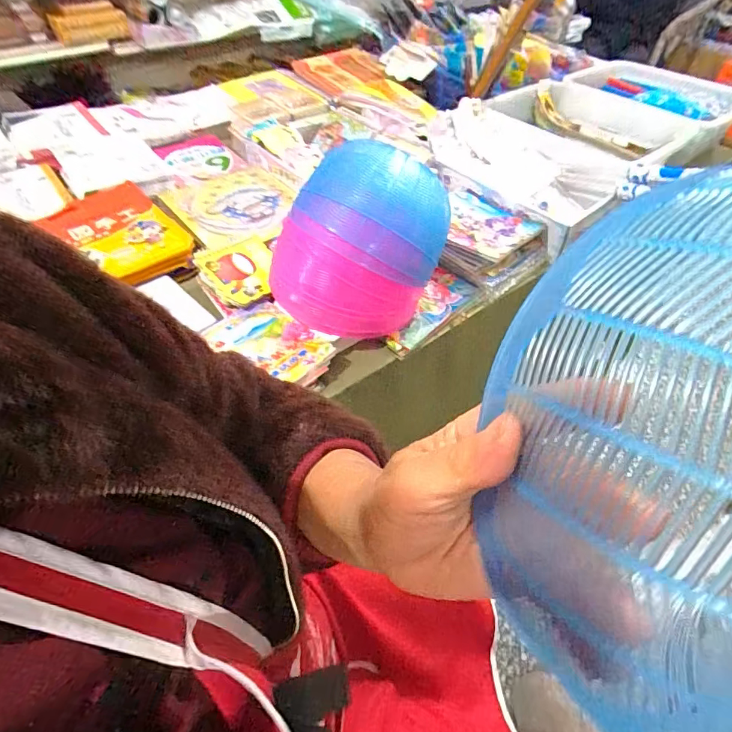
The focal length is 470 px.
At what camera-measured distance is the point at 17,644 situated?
0.531 feet

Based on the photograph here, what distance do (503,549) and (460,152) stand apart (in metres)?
1.056

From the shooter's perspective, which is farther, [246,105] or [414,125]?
[246,105]

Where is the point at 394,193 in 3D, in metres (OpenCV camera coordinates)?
(0.043, -0.252, 0.675)

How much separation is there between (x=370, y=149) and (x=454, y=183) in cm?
39.0

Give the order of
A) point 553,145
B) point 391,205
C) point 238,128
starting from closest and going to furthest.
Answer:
point 391,205 < point 553,145 < point 238,128

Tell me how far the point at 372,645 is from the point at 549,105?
1391mm

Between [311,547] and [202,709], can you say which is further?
[311,547]

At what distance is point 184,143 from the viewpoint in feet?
3.994

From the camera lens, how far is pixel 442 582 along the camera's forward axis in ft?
0.701

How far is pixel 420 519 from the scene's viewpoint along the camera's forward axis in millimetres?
186

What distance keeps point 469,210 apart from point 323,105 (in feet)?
1.986

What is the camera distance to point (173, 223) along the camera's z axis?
92.6cm

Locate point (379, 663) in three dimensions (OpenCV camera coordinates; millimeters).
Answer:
(18, 360, 567)

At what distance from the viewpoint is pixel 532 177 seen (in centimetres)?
103.4

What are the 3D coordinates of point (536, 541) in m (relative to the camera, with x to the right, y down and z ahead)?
(0.064, 0.065, 0.170)

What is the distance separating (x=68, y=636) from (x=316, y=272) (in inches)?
22.36

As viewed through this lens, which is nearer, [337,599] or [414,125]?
[337,599]

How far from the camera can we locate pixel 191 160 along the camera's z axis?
119.0 centimetres

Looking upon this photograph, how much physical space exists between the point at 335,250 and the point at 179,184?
58.9 cm

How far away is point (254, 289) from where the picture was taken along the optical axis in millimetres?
793

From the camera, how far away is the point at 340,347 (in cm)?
75.3

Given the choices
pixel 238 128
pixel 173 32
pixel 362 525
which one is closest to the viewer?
pixel 362 525
